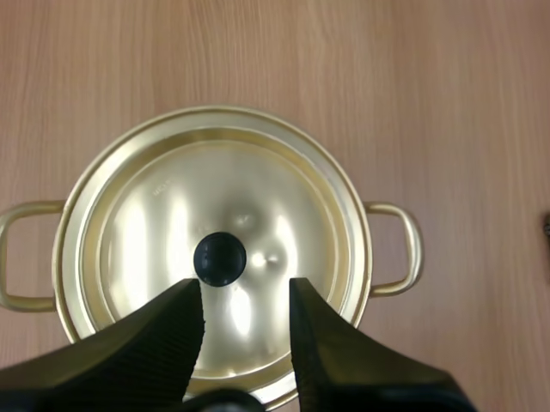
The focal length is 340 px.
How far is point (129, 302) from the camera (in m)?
0.179
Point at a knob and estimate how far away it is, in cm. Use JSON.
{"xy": [221, 258], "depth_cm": 16.7}
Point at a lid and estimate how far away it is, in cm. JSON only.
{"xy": [284, 190], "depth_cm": 19.6}
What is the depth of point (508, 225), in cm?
29.3
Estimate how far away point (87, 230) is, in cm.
17.4
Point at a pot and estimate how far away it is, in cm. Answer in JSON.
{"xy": [415, 251], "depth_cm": 18.0}
